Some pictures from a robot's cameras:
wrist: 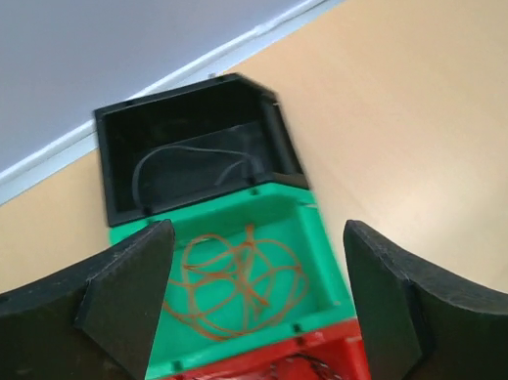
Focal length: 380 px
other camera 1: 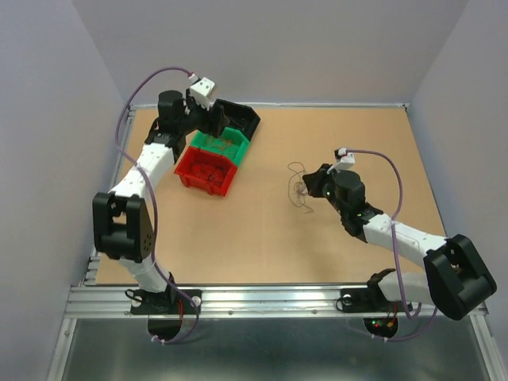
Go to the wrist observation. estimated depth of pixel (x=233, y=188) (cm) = 32
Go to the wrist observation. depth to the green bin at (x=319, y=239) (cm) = 34
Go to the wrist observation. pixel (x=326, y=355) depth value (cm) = 32
